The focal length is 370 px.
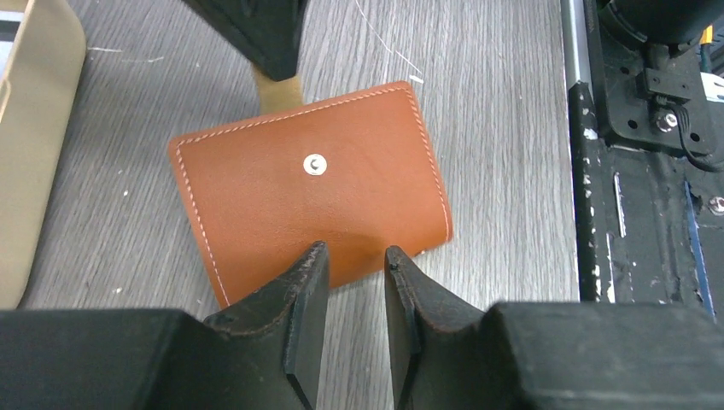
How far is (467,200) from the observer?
7.63 inches

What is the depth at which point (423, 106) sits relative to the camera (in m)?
0.21

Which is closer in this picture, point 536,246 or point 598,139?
point 536,246

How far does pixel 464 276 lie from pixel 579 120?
0.13 m

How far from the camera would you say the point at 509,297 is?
0.587 ft

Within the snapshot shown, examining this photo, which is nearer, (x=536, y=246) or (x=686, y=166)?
(x=536, y=246)

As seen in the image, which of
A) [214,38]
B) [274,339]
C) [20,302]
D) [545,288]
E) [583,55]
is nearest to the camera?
[274,339]

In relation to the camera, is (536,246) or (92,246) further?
(536,246)

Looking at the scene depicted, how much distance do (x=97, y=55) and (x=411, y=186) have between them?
7.04 inches

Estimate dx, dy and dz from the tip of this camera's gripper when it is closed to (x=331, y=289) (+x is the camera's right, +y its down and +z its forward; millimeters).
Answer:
(-10, 16, 4)

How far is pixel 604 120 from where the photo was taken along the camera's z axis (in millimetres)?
217

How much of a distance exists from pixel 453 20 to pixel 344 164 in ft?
0.49

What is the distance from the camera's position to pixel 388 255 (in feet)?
0.42

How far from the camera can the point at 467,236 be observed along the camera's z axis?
187 mm

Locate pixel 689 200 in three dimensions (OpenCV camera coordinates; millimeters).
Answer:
(187, -4, 208)

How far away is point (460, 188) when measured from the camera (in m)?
0.20

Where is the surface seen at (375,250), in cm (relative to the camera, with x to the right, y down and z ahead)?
(0.6, 1.8, 15.4)

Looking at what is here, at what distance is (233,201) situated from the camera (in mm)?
141

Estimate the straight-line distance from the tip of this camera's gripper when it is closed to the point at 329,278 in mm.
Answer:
16

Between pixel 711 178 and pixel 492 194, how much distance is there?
13.6cm

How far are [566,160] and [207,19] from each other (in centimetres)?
19.5

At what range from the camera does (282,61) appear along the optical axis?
0.14 meters

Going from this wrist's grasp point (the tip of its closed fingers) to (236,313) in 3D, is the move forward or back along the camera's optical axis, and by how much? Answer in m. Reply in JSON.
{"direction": "back", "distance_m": 0.072}

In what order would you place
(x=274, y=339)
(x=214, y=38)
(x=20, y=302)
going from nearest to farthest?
(x=274, y=339) < (x=20, y=302) < (x=214, y=38)

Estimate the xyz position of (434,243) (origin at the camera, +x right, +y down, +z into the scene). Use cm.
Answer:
(3.3, 1.6, 16.5)

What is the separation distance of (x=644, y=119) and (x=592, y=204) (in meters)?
0.07

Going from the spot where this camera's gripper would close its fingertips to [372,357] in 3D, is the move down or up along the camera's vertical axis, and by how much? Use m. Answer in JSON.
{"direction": "down", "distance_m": 0.048}
